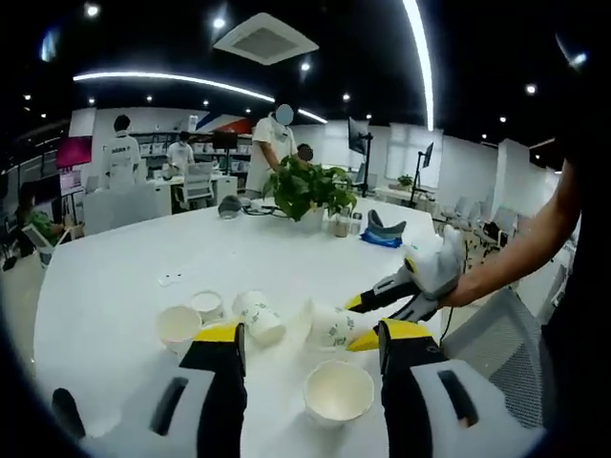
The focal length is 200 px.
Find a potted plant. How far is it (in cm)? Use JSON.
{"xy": [304, 188], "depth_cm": 73.8}
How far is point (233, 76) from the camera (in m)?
3.054
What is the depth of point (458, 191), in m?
4.363
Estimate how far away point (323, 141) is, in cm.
598.7
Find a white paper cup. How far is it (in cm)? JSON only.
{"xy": [338, 393], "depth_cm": 16.0}
